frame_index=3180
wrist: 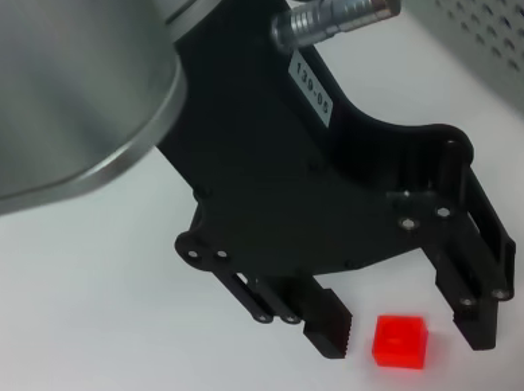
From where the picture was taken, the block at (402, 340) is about 11.0 inches away.
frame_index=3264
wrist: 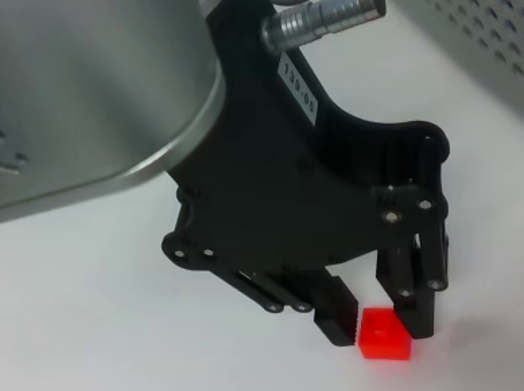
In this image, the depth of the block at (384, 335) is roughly 11.0 inches.
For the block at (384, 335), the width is 0.6 inches.
